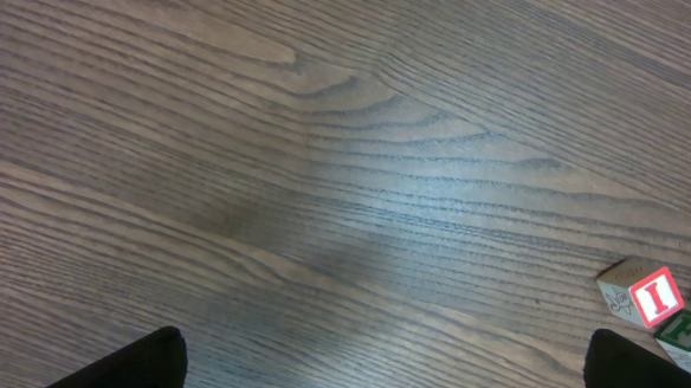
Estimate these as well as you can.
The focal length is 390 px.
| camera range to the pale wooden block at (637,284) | 23.6 cm |
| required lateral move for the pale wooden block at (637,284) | right |
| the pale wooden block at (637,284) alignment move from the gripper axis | right by 16.0 cm / down by 7.1 cm |
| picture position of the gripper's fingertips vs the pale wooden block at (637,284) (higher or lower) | lower |
